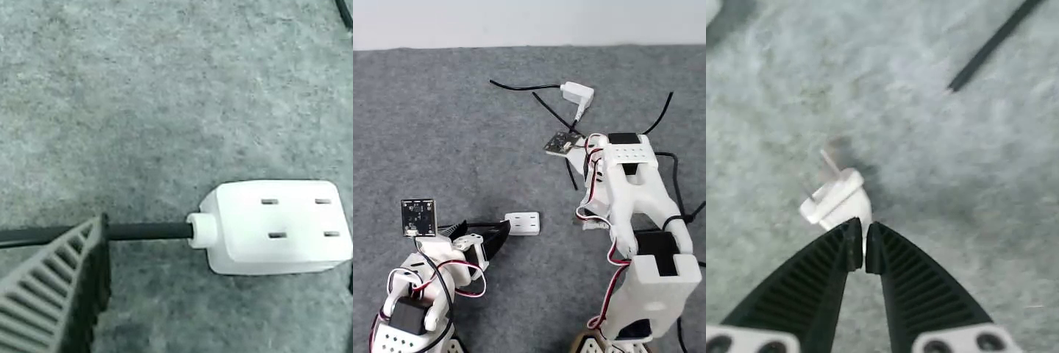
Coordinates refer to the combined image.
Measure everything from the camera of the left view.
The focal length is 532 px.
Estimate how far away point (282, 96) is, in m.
0.231
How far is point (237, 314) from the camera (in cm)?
18.0
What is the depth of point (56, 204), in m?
0.178
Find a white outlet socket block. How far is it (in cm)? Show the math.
Location: (275, 229)
Endpoints: (271, 180), (271, 274)
Size in the image = 274 - 180 = 94 px
Actual size ~ 3.2 cm
Distance = focal length * actual size / size in the image = 532 * 3.2 / 94 = 18.1 cm
